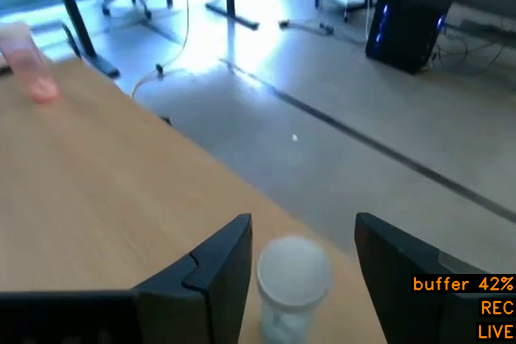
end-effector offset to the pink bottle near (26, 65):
left 219 millimetres, up 50 millimetres, forward 170 millimetres
